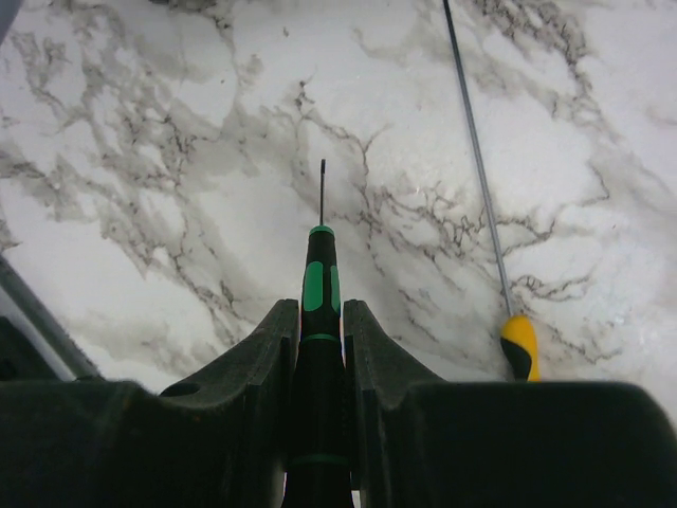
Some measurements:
The depth of point (x=236, y=168) is 24 cm.
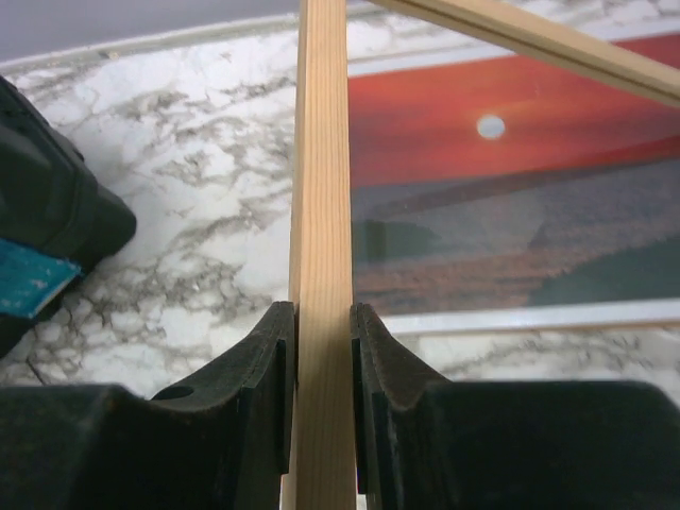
The depth of point (x=594, y=236) is 38 cm.
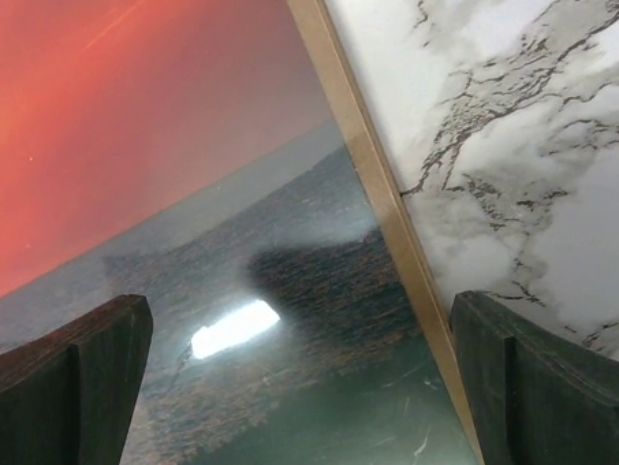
The depth of point (x=565, y=2) is 14 cm.
